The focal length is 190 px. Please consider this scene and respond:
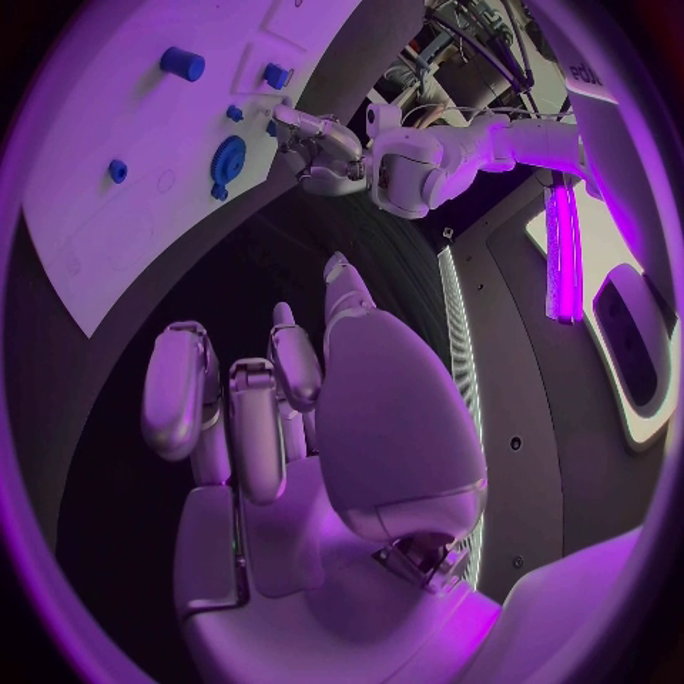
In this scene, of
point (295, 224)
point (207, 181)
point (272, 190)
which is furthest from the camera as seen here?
point (295, 224)

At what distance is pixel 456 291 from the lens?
2041 millimetres

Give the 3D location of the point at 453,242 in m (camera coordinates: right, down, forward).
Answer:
(1.853, -1.257, 2.554)

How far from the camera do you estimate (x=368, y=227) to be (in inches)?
55.96

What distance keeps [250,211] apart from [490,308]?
2.056 m

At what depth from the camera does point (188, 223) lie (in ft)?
0.695

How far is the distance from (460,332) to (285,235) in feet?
5.836

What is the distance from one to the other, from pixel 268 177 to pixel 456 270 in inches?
103.16

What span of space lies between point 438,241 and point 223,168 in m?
3.274

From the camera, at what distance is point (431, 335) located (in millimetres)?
1483

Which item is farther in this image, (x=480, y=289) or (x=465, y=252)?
(x=465, y=252)

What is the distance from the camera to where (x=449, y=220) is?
2.430 meters

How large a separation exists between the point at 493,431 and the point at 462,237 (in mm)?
2421

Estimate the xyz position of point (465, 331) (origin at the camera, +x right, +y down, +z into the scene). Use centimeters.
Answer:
(129.2, -8.8, 167.6)

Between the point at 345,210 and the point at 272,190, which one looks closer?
the point at 272,190

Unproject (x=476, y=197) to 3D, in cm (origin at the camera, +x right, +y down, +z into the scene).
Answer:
(204.3, -169.3, 205.6)

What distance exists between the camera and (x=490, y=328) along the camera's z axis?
143.5 cm

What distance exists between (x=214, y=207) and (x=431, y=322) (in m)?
1.689

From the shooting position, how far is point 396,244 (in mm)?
1695

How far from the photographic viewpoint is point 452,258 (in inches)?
95.31

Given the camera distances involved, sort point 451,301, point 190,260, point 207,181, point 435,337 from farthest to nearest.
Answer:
point 451,301 > point 435,337 > point 190,260 > point 207,181

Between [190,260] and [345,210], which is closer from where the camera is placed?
[190,260]

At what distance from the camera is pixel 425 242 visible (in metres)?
2.616
